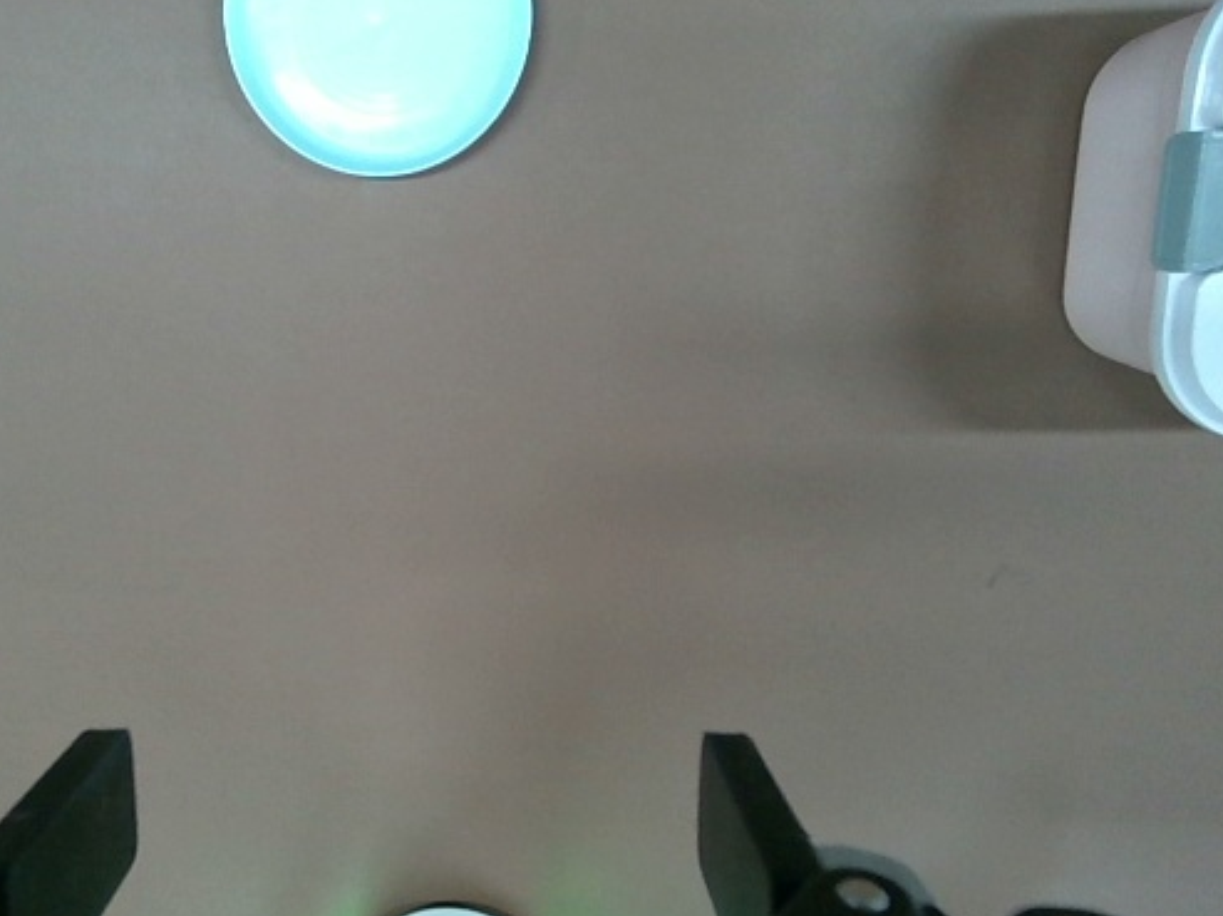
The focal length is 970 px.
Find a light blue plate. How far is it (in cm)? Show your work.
Position in the image: (378, 16)
Edges: (224, 12), (532, 12)
Size in the image = 532 − 224 = 308 px
Physical size ≈ 18.5 cm
Depth = focal length × physical size ÷ size in the image = 970 × 18.5 ÷ 308 = 58.3 cm
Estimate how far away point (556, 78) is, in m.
0.593
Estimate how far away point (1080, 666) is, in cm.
66.7
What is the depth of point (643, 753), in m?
0.693
